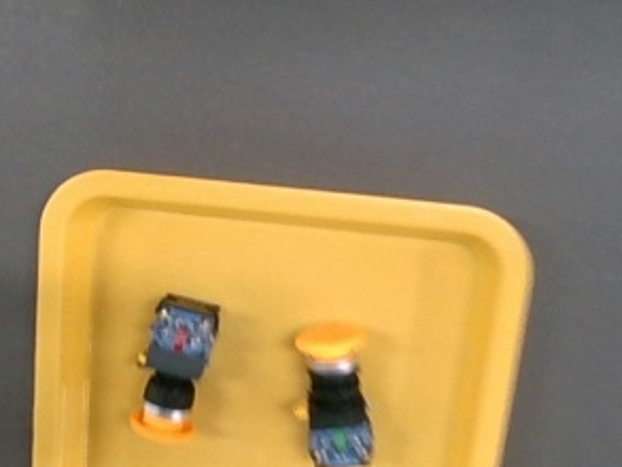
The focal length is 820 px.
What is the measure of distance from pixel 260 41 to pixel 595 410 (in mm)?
284

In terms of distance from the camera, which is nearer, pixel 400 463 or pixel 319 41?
pixel 319 41

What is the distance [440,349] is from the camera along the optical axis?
479 mm

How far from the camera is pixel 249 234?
47.1cm

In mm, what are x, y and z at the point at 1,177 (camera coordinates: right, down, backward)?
(-182, -33, -471)

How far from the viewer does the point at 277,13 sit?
0.46 metres

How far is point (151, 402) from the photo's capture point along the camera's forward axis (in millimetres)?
454

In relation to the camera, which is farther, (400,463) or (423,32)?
(400,463)

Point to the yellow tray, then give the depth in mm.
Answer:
(485, 383), 454 mm

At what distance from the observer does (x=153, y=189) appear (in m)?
0.44

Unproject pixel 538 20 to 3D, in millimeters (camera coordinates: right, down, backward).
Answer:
(119, -112, -456)

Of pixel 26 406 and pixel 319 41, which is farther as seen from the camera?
pixel 26 406

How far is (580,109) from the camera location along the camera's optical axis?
0.46 metres

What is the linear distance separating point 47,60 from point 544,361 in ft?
1.09

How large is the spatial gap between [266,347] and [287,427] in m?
0.05

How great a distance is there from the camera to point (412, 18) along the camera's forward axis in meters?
0.46

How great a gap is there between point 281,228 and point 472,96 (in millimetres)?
126

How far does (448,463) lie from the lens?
48.5 centimetres
